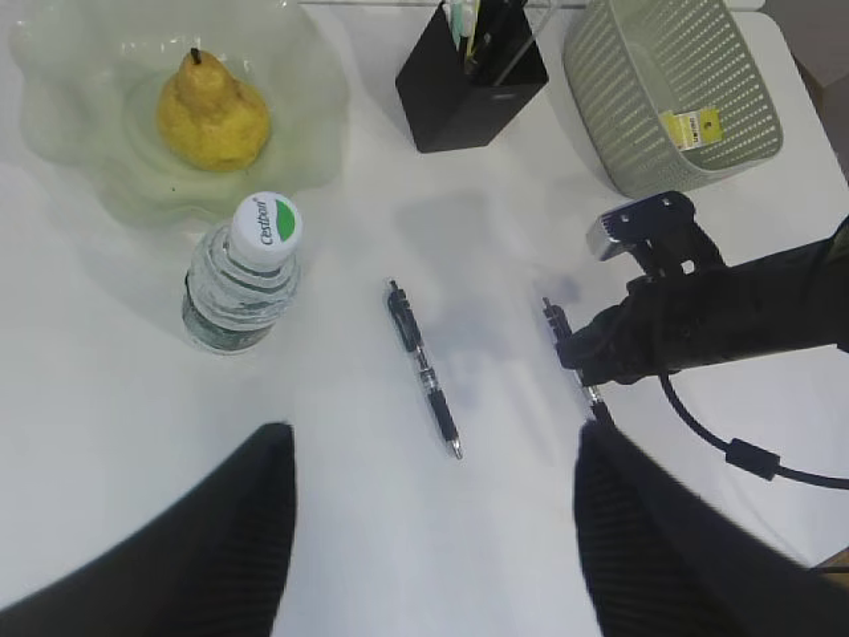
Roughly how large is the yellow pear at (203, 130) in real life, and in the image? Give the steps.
Real size ≈ 6.7 cm
Edges: (183, 159), (239, 81)
Apparent size = √((239 - 183)² + (159 - 81)²) = 96 px
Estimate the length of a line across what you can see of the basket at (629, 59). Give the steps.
Real size ≈ 17.2 cm
Edges: (584, 119), (748, 53)
Apparent size = √((748 - 584)² + (119 - 53)²) = 177 px
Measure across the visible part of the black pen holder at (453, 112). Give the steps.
Real size ≈ 10.0 cm
Edges: (408, 56), (512, 118)
Apparent size = √((512 - 408)² + (118 - 56)²) = 121 px
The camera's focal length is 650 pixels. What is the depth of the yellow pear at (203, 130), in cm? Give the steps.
Distance = focal length × real size / apparent size = 650 × 6.7 / 96 = 45.4 cm
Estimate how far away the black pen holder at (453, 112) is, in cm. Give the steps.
Distance = focal length × real size / apparent size = 650 × 10.0 / 121 = 53.7 cm
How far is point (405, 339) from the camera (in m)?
0.508
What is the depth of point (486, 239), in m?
0.572
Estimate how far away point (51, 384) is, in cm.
41.1
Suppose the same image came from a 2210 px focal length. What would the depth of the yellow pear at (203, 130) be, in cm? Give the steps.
Distance = focal length × real size / apparent size = 2210 × 6.7 / 96 = 154.2 cm
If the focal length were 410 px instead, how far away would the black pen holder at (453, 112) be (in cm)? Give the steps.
Distance = focal length × real size / apparent size = 410 × 10.0 / 121 = 33.9 cm
